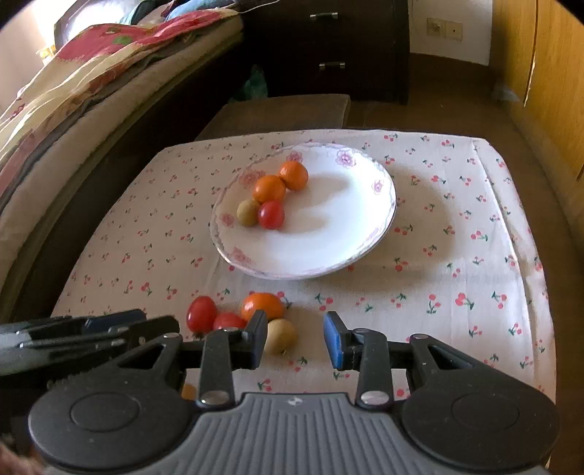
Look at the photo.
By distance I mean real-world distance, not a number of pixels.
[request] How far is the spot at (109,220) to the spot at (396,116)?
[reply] Roughly 91.9 centimeters.
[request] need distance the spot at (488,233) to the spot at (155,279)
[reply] Roughly 36.7 centimeters.
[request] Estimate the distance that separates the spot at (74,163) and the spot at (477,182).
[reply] Roughly 59.4 centimeters.
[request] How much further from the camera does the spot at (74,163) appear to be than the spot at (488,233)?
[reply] Roughly 9.5 centimeters.
